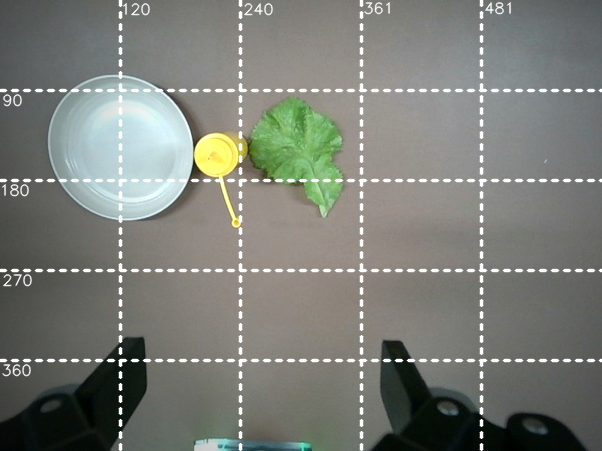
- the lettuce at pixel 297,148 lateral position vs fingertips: right: 1.9cm
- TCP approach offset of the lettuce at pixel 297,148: 41.6cm
